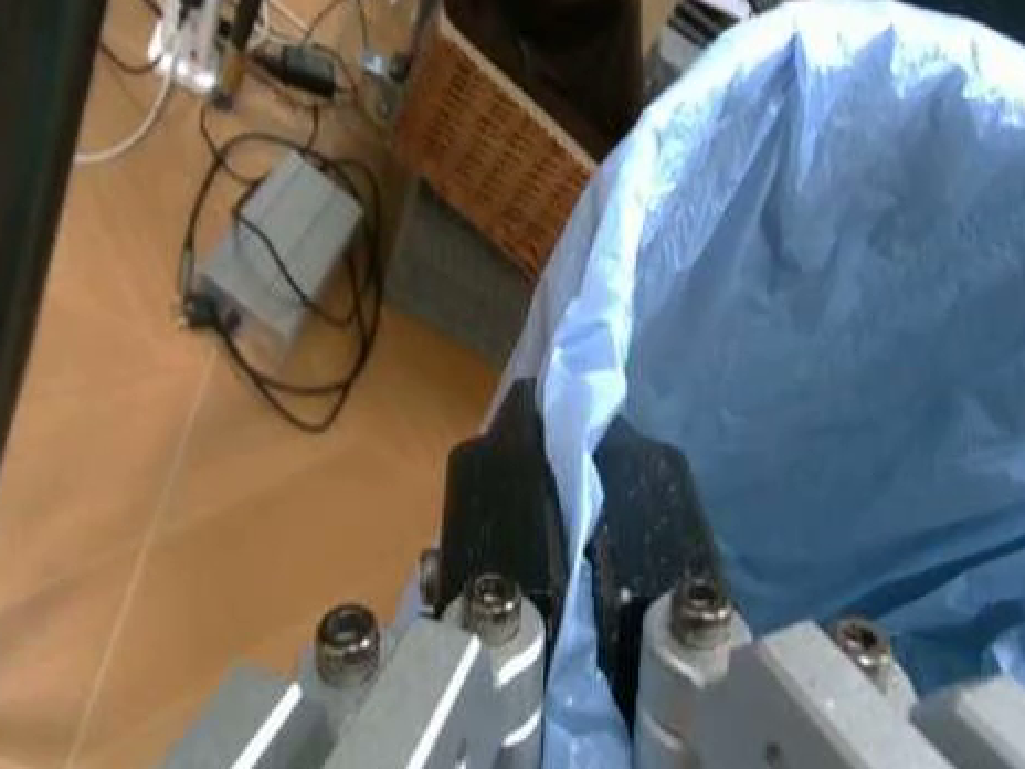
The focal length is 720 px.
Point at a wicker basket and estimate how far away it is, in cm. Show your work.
Position in the image: (473, 133)
Endpoints: (438, 192), (530, 100)
Size in pixels = √((530 - 438)² + (192 - 100)²) = 130 px
Actual size ≈ 18.7 cm
Depth = focal length · actual size / size in pixels = 720 · 18.7 / 130 = 103.6 cm
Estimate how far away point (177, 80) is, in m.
1.124
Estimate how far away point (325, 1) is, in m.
1.396
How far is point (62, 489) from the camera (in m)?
0.780
